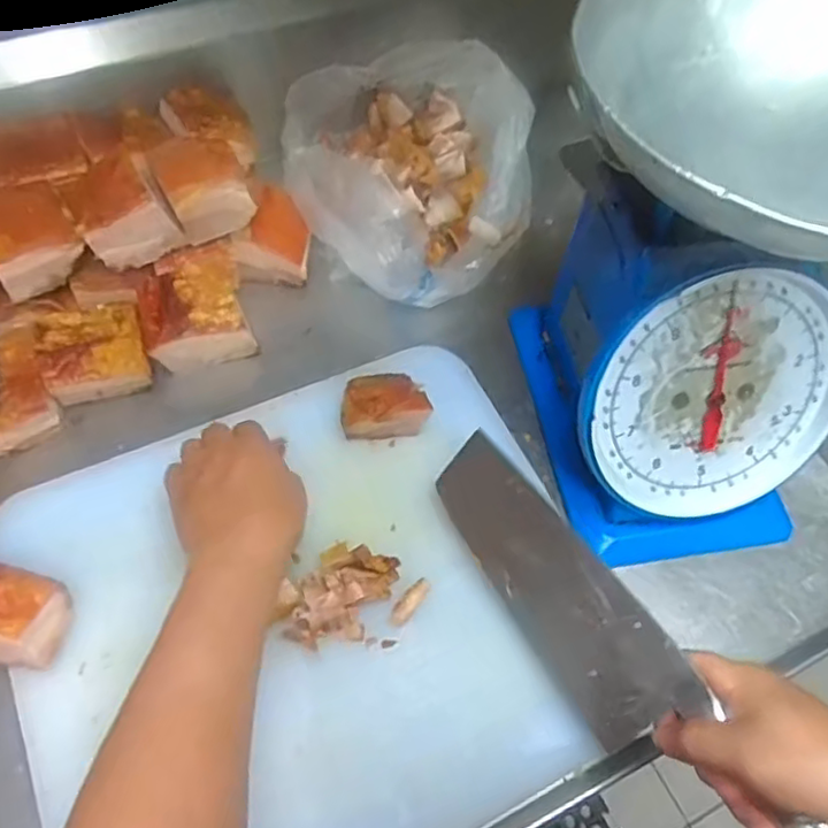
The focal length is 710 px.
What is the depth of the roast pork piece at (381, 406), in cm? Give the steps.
Edge pixels: (340, 406), (432, 406)
Physical span ≈ 7.3 cm
Span in pixels = 432 - 340 = 92 px
Distance from the camera = focal length · physical span / span in pixels = 710 · 7.3 / 92 = 56.3 cm
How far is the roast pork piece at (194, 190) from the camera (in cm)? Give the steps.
Edge pixels: (175, 136), (227, 235)
Physical span ≈ 9.8 cm
Span in pixels = √((227 - 175)² + (235 - 136)²) = 112 px
Distance from the camera = focal length · physical span / span in pixels = 710 · 9.8 / 112 = 62.1 cm
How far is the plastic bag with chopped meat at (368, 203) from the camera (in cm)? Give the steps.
Edge pixels: (422, 41), (420, 307)
Physical span ≈ 26.4 cm
Span in pixels = √((422 - 420)² + (307 - 41)²) = 266 px
Distance from the camera = focal length · physical span / span in pixels = 710 · 26.4 / 266 = 70.5 cm
